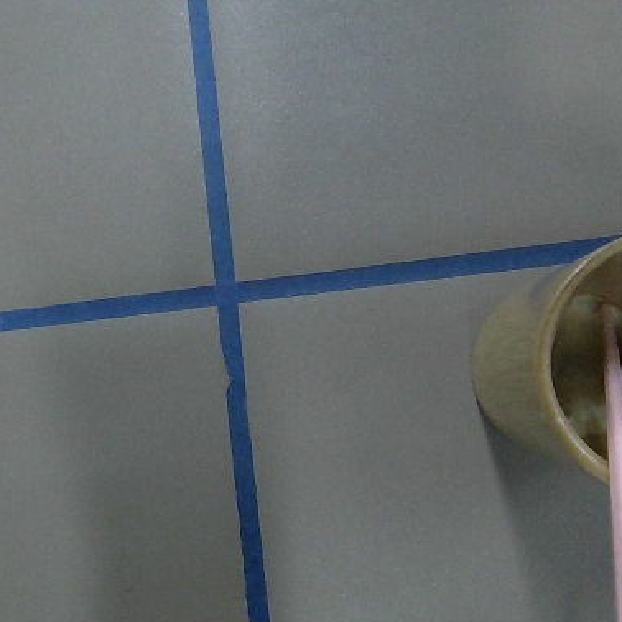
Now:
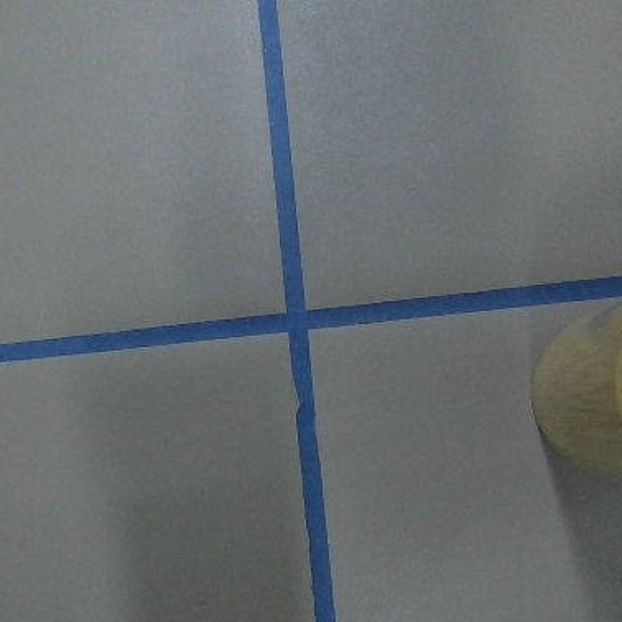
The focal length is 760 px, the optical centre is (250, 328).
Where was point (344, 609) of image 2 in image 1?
[278, 595]
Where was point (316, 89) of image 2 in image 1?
[245, 45]
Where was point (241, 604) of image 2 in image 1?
[171, 591]
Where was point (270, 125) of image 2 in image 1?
[197, 85]
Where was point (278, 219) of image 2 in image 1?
[206, 186]
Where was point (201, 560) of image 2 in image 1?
[129, 545]
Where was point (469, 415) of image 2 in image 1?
[407, 391]
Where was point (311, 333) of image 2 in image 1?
[242, 306]
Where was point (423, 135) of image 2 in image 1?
[359, 93]
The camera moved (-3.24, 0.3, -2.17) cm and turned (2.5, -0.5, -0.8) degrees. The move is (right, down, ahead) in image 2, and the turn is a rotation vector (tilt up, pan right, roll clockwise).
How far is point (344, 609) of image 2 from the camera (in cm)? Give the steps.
Match in image 1: (278, 595)
Lens distortion: small
With the camera's turn undone = (278, 595) rotated by (-2.5, 0.5, 0.8) degrees = (281, 633)
Parallax in x = 281 - 344 = -63 px
Pixels from centre = 281 - 250 = 31 px
Depth = (focal length * move right - pixels from centre * move ahead) / parallax = (760 * (-3.24) - 31 * (-2.17)) / (-63) = (-2462.4 - (-67.27)) / (-63) = -2395.13 / (-63) = 38.0 cm
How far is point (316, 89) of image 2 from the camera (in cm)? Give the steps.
Match in image 1: (245, 45)
Lens distortion: small
With the camera's turn undone = (245, 45) rotated by (-2.5, 0.5, 0.8) degrees = (255, 82)
Parallax in x = 255 - 316 = -61 px
Pixels from centre = 255 - 250 = 5 px
Depth = (focal length * move right - pixels from centre * move ahead) / parallax = (760 * (-3.24) - 5 * (-2.17)) / (-61) = (-2462.4 - (-10.85)) / (-61) = -2451.55 / (-61) = 40.2 cm
